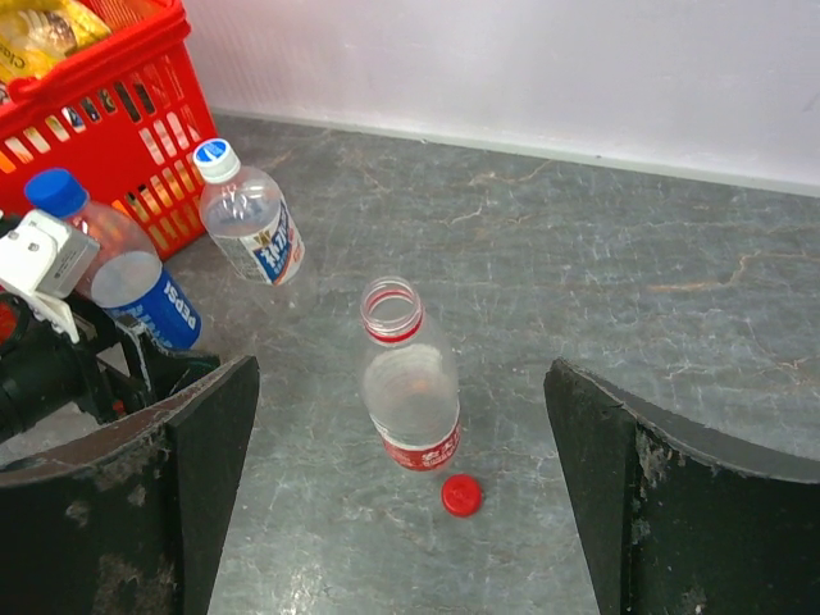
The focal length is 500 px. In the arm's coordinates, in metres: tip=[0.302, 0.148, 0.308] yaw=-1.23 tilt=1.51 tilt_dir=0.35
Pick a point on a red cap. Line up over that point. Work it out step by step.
Red cap: at (459, 490)
Spot straight below the gripper: (456, 552)
Gap right in the image ≈ 0.005 m
Gap up in the image ≈ 0.044 m
Image right, in the arm's axes = (cos(yaw), sin(yaw)) = (cos(-1.23), sin(-1.23)) = (0.334, -0.942)
Image up, in the arm's axes = (-sin(yaw), cos(yaw)) = (0.942, 0.334)
Move = gap right × image right + gap up × image up = 0.005 × (0.334, -0.942) + 0.044 × (0.942, 0.334) = (0.043, 0.010) m
Goal = tip + move = (0.302, 0.148) + (0.043, 0.010) = (0.345, 0.158) m
Distance to move = √(0.043² + 0.010²) = 0.044 m
Lined up to begin with (within 0.02 m)? 0.044 ≥ 0.02, so no
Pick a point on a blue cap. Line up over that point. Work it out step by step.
Blue cap: at (55, 191)
Spot straight below the gripper: (456, 552)
Gap right in the image ≈ -0.228 m
Gap up in the image ≈ 0.172 m
Image right, in the arm's axes = (cos(yaw), sin(yaw)) = (cos(-1.23), sin(-1.23)) = (0.334, -0.942)
Image up, in the arm's axes = (-sin(yaw), cos(yaw)) = (0.942, 0.334)
Move = gap right × image right + gap up × image up = -0.228 × (0.334, -0.942) + 0.172 × (0.942, 0.334) = (0.086, 0.272) m
Goal = tip + move = (0.302, 0.148) + (0.086, 0.272) = (0.388, 0.420) m
Distance to move = √(0.086² + 0.272²) = 0.285 m
Lined up to begin with (within 0.02 m)? 0.285 ≥ 0.02, so no
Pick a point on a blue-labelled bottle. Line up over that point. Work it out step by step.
Blue-labelled bottle: at (126, 281)
Spot straight below the gripper: (456, 552)
Gap right in the image ≈ -0.218 m
Gap up in the image ≈ 0.156 m
Image right, in the arm's axes = (cos(yaw), sin(yaw)) = (cos(-1.23), sin(-1.23)) = (0.334, -0.942)
Image up, in the arm's axes = (-sin(yaw), cos(yaw)) = (0.942, 0.334)
Move = gap right × image right + gap up × image up = -0.218 × (0.334, -0.942) + 0.156 × (0.942, 0.334) = (0.074, 0.257) m
Goal = tip + move = (0.302, 0.148) + (0.074, 0.257) = (0.376, 0.405) m
Distance to move = √(0.074² + 0.257²) = 0.267 m
Lined up to begin with (within 0.02 m)? 0.267 ≥ 0.02, so no
